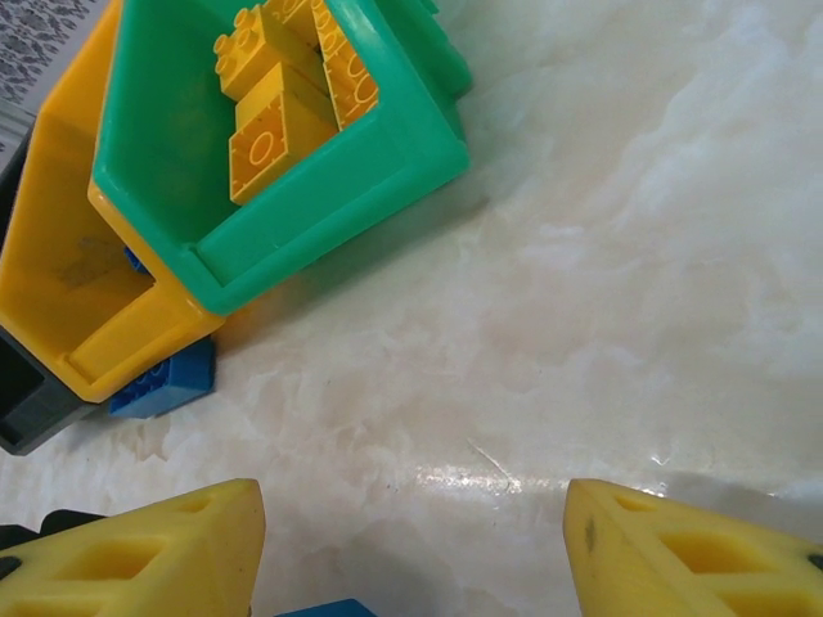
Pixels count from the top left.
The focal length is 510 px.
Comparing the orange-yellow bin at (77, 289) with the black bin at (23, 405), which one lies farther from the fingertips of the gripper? The black bin
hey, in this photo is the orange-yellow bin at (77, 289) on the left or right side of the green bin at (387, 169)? Left
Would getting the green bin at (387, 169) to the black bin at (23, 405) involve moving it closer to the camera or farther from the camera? Farther
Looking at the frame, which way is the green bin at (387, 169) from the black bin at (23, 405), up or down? Up
